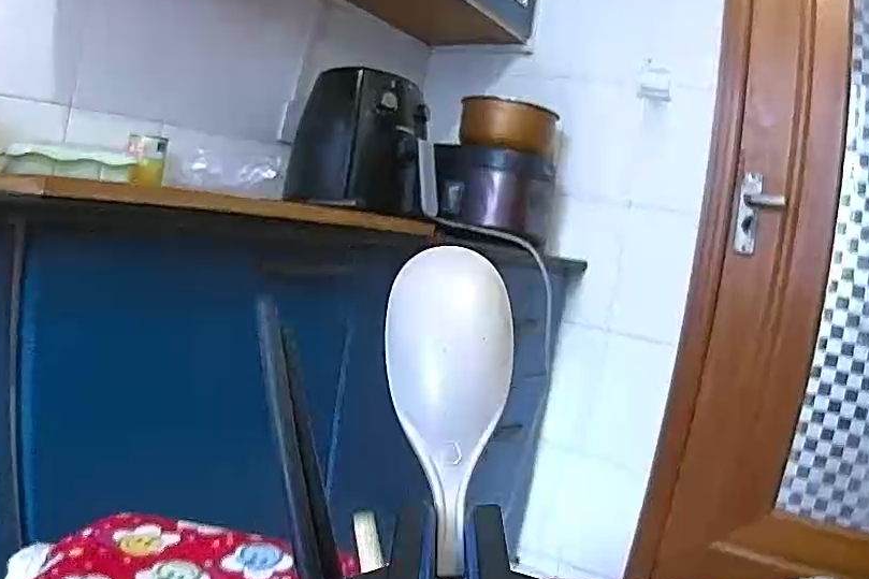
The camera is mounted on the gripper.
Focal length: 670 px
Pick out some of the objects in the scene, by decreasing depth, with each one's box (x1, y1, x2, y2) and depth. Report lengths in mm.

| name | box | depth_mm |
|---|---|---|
| brown pot | [460, 97, 559, 159] | 1390 |
| black air fryer | [284, 67, 433, 217] | 1115 |
| white plastic bag | [177, 146, 285, 199] | 985 |

